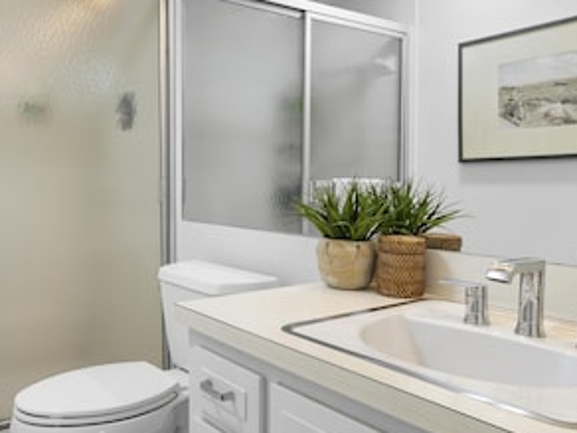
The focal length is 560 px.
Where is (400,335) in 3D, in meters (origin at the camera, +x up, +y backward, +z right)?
(-0.23, -1.16, 0.21)

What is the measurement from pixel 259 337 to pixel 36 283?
1377 millimetres

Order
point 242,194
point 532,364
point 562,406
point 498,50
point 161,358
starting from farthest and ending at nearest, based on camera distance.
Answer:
point 161,358 → point 242,194 → point 498,50 → point 532,364 → point 562,406

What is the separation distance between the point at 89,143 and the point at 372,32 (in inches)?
48.4

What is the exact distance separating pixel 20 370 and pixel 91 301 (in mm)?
361

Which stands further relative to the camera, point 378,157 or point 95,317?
point 95,317

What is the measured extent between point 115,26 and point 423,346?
68.2 inches

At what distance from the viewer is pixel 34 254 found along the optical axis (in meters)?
2.01

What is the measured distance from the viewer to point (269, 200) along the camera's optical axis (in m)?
1.81

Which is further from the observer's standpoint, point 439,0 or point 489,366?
point 439,0

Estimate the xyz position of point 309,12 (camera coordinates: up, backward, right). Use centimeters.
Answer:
(60, -163, 5)

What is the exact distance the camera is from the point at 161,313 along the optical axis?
7.76 ft

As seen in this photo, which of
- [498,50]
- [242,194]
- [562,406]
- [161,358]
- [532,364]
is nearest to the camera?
[562,406]

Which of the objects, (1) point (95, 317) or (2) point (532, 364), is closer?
(2) point (532, 364)

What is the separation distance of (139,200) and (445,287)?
4.49 feet

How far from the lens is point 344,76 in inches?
60.1

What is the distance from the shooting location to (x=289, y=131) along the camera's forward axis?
1752 mm

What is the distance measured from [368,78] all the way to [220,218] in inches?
32.5

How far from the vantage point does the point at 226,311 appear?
1.14 m

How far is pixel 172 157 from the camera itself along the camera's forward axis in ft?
7.57

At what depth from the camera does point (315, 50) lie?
1.63 m

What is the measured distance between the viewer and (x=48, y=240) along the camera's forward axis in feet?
6.71

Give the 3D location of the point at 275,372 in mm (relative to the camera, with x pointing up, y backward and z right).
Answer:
(-267, -987, -29)
